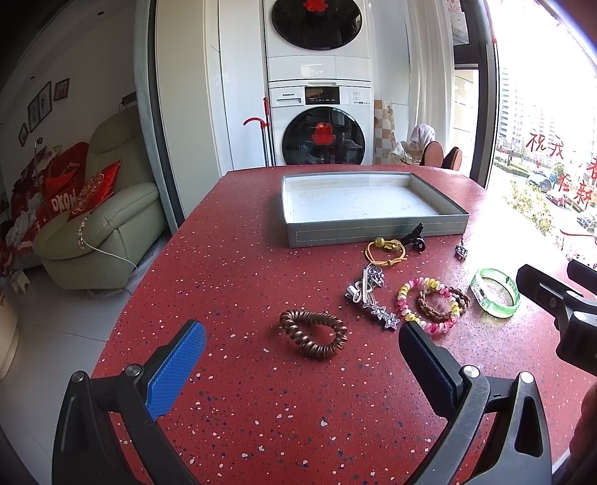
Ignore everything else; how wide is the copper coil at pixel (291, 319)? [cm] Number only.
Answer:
5.1
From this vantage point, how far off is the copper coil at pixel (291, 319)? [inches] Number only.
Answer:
7.5
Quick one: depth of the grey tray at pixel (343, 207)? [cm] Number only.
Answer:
38.3
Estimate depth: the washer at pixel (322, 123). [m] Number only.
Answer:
1.150
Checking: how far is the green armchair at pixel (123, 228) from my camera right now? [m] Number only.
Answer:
0.783
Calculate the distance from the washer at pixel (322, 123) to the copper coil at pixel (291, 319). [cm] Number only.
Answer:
125.5
